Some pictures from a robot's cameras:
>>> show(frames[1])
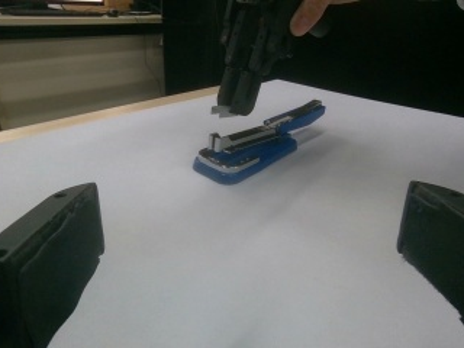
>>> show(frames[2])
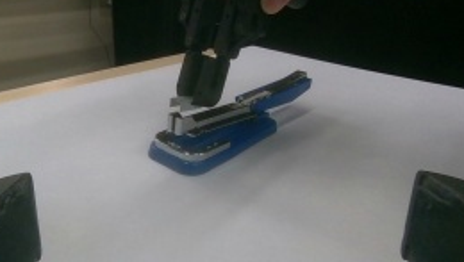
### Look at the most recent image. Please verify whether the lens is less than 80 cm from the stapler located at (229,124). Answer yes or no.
yes

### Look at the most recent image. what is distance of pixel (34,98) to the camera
40.5 cm

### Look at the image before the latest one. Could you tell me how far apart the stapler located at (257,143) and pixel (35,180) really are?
22.1 cm

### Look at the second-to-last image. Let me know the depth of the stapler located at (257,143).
34.1 cm

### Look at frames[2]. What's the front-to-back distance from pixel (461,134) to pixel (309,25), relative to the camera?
41.3 cm

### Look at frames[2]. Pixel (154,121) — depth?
38.5 cm

